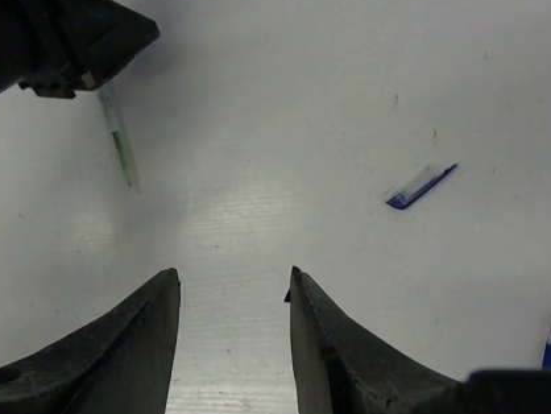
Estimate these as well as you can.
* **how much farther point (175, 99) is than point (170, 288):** 26.9cm.
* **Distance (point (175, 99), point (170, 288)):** 29.3cm.
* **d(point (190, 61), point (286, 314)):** 20.6cm.
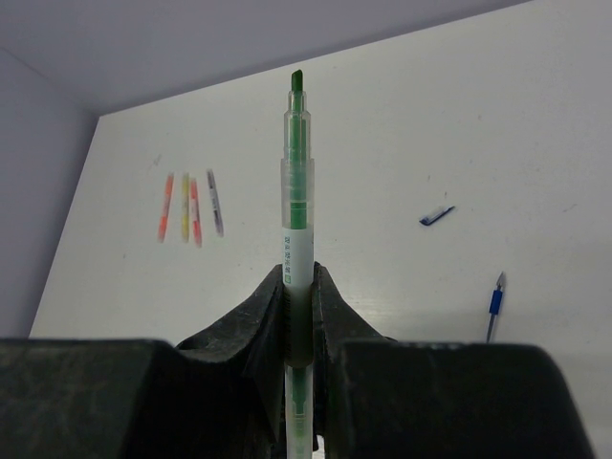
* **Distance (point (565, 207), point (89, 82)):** 98.3cm.
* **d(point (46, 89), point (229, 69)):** 45.7cm.
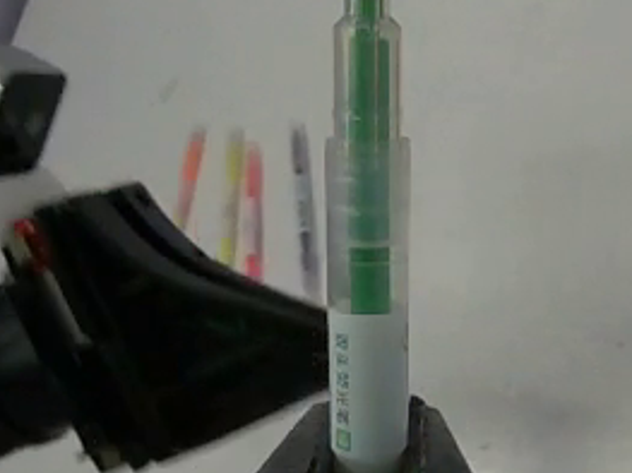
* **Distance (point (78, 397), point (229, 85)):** 48.8cm.
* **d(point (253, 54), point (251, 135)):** 7.9cm.
